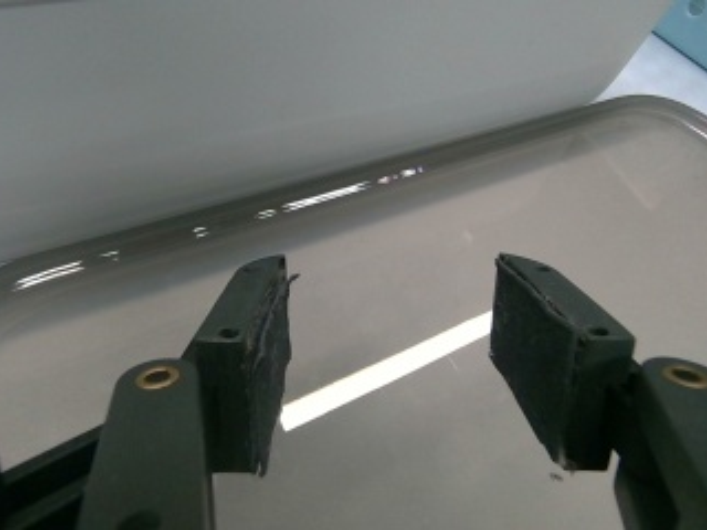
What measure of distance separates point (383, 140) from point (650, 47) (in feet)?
0.661

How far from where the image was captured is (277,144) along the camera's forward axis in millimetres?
145

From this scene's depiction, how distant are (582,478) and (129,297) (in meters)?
0.133

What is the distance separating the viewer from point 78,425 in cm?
11.5

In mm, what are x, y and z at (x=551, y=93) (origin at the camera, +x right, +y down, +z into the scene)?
(80, -70, 196)

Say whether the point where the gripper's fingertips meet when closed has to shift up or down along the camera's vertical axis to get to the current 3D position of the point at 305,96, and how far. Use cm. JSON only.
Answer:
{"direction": "up", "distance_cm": 5.5}

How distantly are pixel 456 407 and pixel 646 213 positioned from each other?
0.393ft

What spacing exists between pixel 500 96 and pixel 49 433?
0.177 metres

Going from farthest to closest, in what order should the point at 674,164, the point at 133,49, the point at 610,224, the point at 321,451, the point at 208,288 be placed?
the point at 674,164 > the point at 610,224 > the point at 208,288 > the point at 321,451 > the point at 133,49

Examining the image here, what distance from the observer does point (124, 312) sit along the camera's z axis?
5.26 inches

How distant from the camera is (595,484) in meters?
0.122

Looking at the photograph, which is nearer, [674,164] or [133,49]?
[133,49]

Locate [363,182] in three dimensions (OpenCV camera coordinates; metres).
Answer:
(0.003, -0.030, 0.175)

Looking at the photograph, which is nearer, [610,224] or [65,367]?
[65,367]

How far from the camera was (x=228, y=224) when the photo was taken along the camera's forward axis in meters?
0.156

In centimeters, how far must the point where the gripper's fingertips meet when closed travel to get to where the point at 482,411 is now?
4.8

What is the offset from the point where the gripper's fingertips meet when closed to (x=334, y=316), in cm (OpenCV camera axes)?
(-1.3, 0.8, 2.9)

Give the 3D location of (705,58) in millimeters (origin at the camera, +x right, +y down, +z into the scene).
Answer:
(188, -111, 259)

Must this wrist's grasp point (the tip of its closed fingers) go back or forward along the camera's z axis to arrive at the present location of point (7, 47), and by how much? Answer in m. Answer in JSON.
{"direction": "back", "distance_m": 0.026}

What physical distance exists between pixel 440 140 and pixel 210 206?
0.296 ft

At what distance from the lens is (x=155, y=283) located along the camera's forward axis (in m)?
0.140

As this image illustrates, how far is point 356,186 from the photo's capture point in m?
0.174

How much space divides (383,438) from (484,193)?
0.333 feet

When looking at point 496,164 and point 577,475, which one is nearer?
point 577,475

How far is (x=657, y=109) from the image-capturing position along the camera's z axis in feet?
0.755

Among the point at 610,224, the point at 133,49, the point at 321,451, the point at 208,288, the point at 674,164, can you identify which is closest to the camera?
the point at 133,49

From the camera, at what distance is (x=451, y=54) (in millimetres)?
147
